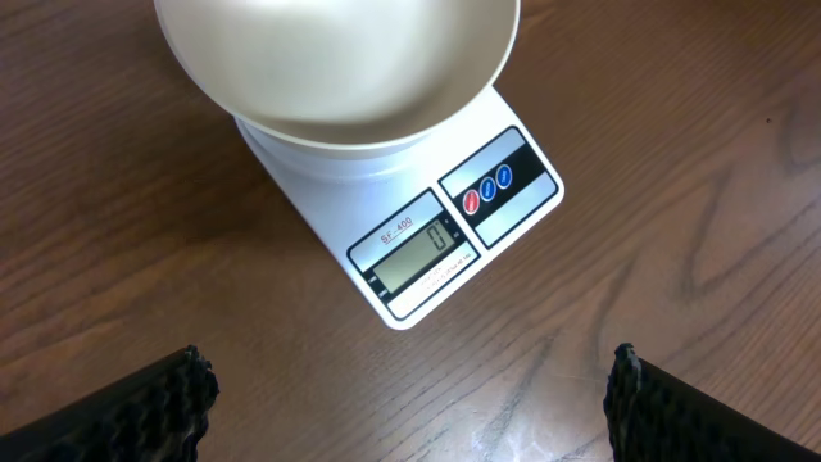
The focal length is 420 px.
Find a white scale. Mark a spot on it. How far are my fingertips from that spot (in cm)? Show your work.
Where the fingertips would meet: pixel (409, 379), depth ≈ 9.5 cm
White scale: pixel (414, 213), depth ≈ 26.1 cm
Forward = object depth - fingertip depth = 26.1 - 9.5 = 16.6 cm
Right of the fingertips ≈ 0.2 cm
Down from the fingertips ≈ -4.5 cm
Total distance = sqrt(forward^2 + right^2 + down^2) = sqrt(16.6^2 + 0.2^2 + (-4.5)^2) = 17.2 cm
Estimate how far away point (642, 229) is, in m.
0.30
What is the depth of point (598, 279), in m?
0.29
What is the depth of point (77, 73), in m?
0.27
